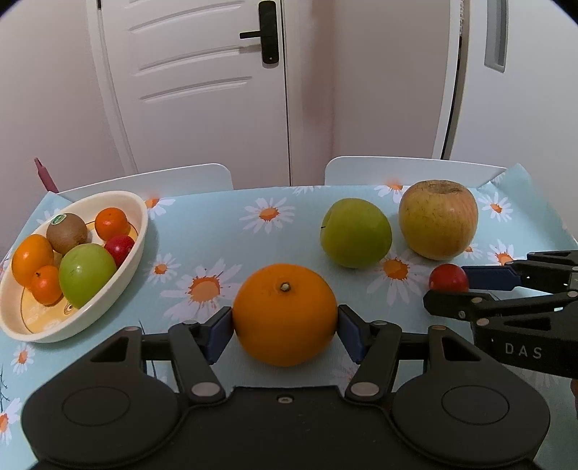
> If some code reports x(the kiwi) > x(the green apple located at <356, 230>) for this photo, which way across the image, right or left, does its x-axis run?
left
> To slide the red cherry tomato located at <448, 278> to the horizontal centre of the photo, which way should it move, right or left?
left
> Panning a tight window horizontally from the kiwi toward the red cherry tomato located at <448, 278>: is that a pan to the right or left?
right
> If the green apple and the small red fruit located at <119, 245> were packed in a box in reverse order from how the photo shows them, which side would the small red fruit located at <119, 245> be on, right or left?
right
